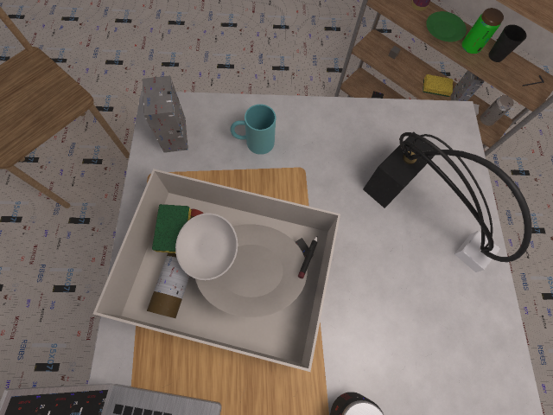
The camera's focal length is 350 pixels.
Which is the more distant of the bowl at pixel (x=206, y=246) and the mug at pixel (x=258, y=121)?
mug
camera to the marker at pixel (x=308, y=258) distance pls
[cm]
70.7
Please determine whether the surface at (x=76, y=4) is closer to the camera than the surface at (x=300, y=360). Yes or no?
no
What's the depth of the sponge at pixel (x=169, y=226) in this frame (cm)?
70.5
Could you work out the distance between the sponge at pixel (x=169, y=226) and the mug at pixel (x=258, y=121) (cm)?
34.7
